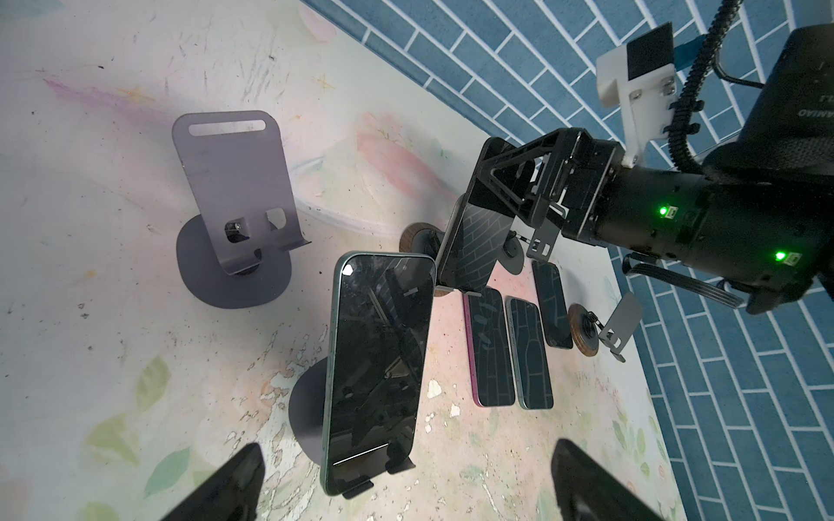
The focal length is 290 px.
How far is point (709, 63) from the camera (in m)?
0.168
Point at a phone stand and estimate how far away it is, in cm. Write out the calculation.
Location: (236, 243)
Edge pixels: (236, 112), (245, 307)
Size in the image = √((245 - 236)² + (307 - 112)²) = 195 px
Physical size ≈ 13.7 cm
Distance from the camera = focal length · physical size / size in the image = 290 · 13.7 / 195 = 20.4 cm
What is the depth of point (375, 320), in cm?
17.4
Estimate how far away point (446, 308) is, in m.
0.372
